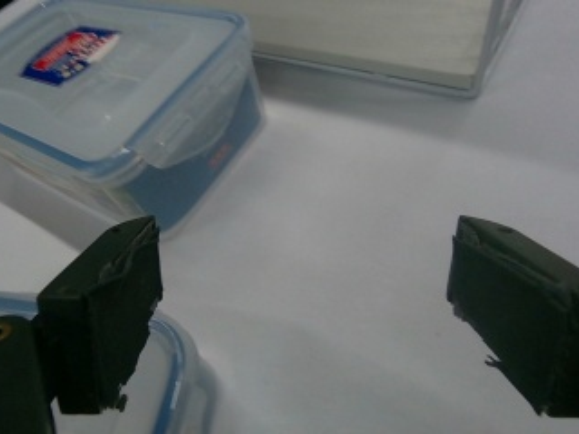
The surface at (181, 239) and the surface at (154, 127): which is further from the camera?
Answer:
the surface at (181, 239)
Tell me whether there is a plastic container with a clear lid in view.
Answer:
Yes, there is a plastic container with a clear lid.
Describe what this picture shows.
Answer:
Two dark gripper fingers are held open over a white surface, with clip-lid plastic containers on the left and part of a clear-edged box-like object at the top.
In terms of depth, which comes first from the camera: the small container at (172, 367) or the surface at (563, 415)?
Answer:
the surface at (563, 415)
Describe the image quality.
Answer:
Dim, slightly blurry and grainy.
